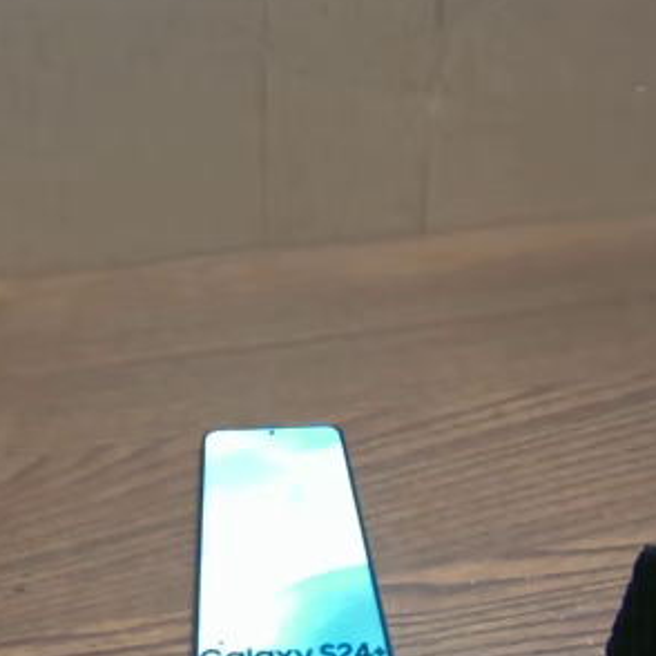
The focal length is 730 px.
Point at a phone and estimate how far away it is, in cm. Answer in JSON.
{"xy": [291, 625], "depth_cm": 28.6}
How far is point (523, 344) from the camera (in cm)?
48.1
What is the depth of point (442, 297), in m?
0.54
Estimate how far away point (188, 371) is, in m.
0.47
